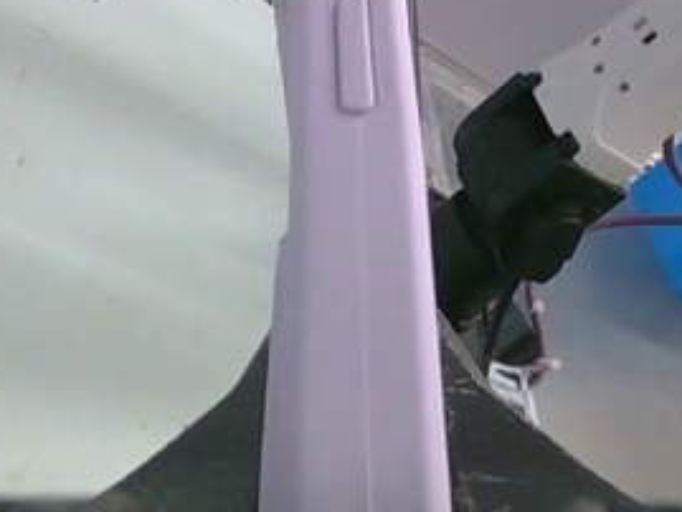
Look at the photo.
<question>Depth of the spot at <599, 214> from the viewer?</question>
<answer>51.9 centimeters</answer>
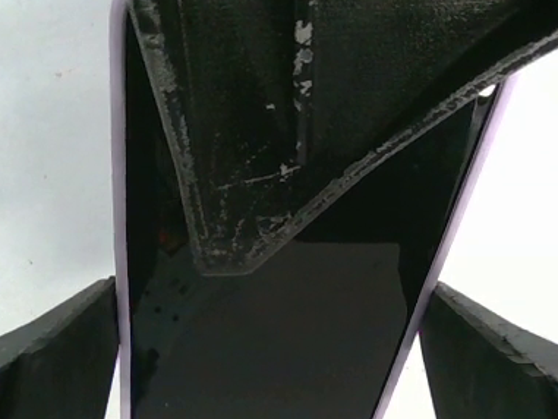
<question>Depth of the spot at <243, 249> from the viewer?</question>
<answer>12.0 centimeters</answer>
